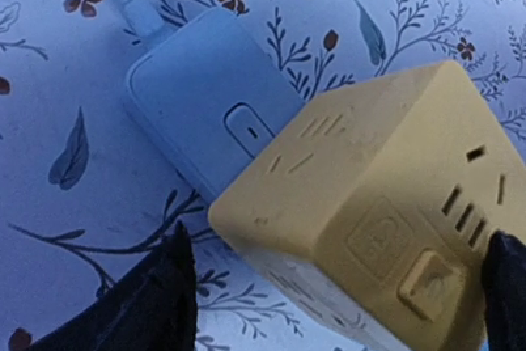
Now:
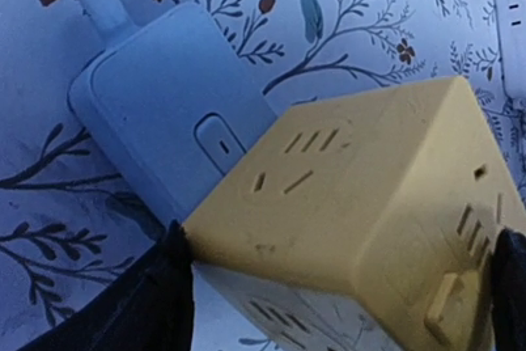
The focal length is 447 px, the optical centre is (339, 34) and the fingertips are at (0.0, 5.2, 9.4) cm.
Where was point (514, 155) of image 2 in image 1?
out of view
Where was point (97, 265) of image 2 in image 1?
[225, 297]
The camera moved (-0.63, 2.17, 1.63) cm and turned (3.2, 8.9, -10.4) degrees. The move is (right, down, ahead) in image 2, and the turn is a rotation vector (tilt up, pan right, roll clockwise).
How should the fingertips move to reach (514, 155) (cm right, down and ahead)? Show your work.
Match in image 1: out of view, so can't triangulate
Depth ≈ 31.5 cm
Right of the camera ≈ 13.4 cm
Down from the camera ≈ 9.2 cm
Offset = (right, down, depth) - fingertips = (13.4, 9.2, 31.5) - (0.0, 5.2, 9.4) = (13.4, 4.0, 22.1) cm
Is that point where the fingertips would close? no
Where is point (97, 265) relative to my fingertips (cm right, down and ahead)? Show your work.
Match in image 1: (225, 297)
Lens distortion: noticeable, but triangulation still works here
Corrected for the turn = (225, 297) rotated by (-3.2, -8.9, 10.4) degrees = (88, 316)
Disparity in y = 316 - 265 = 51 px
Pixels from centre = 316 - 34 = 282 px
Depth = (focal length · move down - pixels from centre · move ahead) / disparity = (447 · 2.17 - 282 · 1.63) / 51 = (969.99 - 459.66) / 51 = 510.33 / 51 = 10.0 cm
Right of the camera ≈ -6.7 cm
Down from the camera ≈ 6.4 cm
Offset = (right, down, depth) - fingertips = (-6.7, 6.4, 10.0) - (0.0, 5.2, 9.4) = (-6.7, 1.2, 0.6) cm
Is that point where the fingertips would close? no
